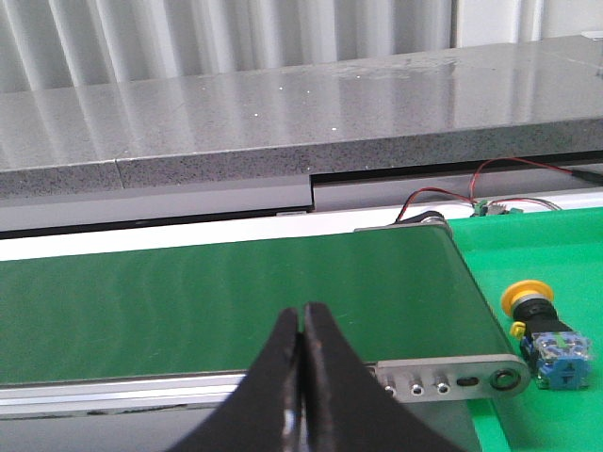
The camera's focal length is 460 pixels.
Question: Along the approach axis, how far is the button at [546, 332] ahead of the jaws (cm)? Format: JSON
Answer: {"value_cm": 17.4}

Question: What's the sideways correction so the jaws line up with the bright green tray at [556, 245] (cm)? Format: JSON Use signs: + is right.
Answer: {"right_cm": 24.7}

Question: gripper pushed 40 cm where it points... still short of the green conveyor belt at [236, 296]? Format: JSON
Answer: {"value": false}

